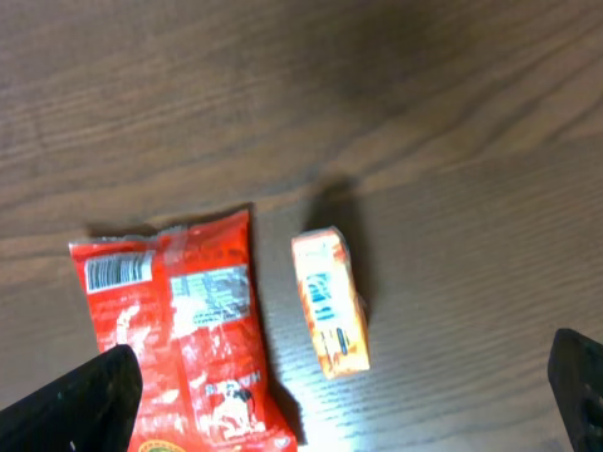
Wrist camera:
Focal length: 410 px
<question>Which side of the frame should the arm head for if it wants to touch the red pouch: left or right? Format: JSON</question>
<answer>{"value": "left"}</answer>
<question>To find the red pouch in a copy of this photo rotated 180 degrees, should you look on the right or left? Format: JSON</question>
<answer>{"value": "right"}</answer>
